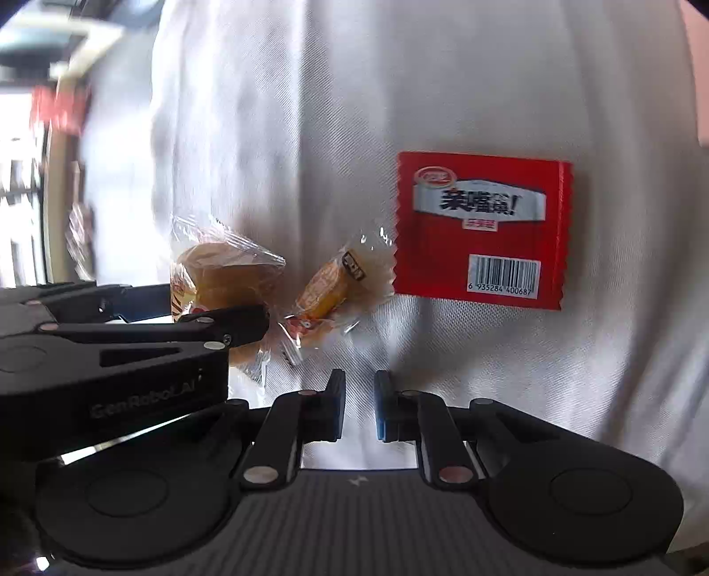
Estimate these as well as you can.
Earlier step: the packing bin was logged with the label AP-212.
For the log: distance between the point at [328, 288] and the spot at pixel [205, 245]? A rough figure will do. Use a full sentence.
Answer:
In the real scene, the point at [328, 288] and the spot at pixel [205, 245] are separated by 7 centimetres, point to point.
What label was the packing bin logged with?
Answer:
AP-212
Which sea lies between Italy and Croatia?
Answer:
The Adriatic Sea
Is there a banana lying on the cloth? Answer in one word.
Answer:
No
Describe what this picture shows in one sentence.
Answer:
A black robotic gripper is above a light grey cloth, with a flat red packet and small clear-wrapped snacks nearby.
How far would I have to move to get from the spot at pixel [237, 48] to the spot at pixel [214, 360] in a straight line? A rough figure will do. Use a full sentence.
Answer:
Between the spot at pixel [237, 48] and the spot at pixel [214, 360], the distance is 18 centimetres.
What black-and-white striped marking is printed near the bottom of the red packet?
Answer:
A barcode
